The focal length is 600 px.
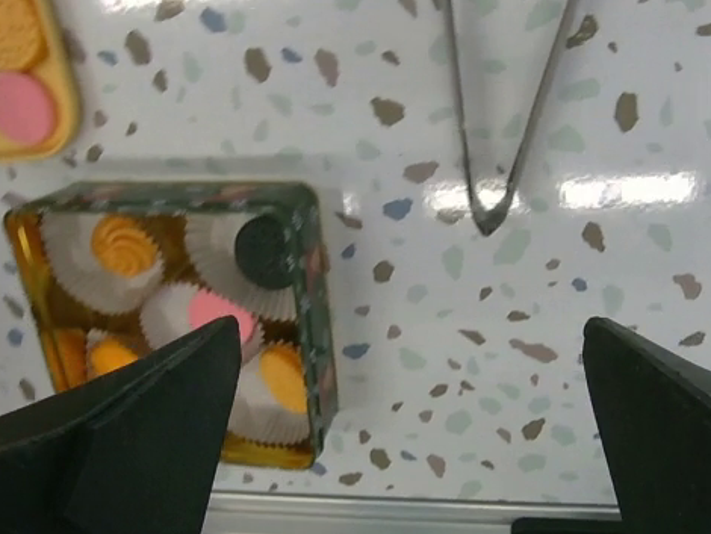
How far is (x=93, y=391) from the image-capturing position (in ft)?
0.331

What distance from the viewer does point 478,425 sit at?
1.301 feet

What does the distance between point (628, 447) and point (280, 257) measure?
26.7cm

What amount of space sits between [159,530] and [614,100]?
0.289 meters

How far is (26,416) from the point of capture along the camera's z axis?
0.298 feet

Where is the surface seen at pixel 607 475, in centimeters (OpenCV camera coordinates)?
(17.1, 14.2, 38.8)

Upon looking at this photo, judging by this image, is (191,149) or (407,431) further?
(407,431)

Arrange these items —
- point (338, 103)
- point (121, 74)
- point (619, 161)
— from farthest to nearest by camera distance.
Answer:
point (121, 74)
point (338, 103)
point (619, 161)

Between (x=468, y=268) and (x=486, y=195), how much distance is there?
0.152 feet

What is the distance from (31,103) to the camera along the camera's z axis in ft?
1.213

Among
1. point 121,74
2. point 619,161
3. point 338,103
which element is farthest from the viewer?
point 121,74

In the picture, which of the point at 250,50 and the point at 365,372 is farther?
the point at 365,372

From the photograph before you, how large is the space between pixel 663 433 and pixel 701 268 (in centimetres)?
26.8

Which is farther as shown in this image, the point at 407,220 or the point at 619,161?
the point at 407,220

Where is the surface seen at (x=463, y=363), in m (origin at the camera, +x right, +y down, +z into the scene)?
(0.070, 0.062, 0.381)

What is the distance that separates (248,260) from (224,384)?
0.750 feet

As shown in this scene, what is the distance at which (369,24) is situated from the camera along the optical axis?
0.315 metres

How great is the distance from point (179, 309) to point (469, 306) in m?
0.186

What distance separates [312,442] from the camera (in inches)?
14.47

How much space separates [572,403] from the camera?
37.3 centimetres

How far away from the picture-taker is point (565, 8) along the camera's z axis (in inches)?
11.39

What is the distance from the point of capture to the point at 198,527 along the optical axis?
0.127 m

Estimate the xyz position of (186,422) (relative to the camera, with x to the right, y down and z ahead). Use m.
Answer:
(-0.032, 0.030, 0.119)
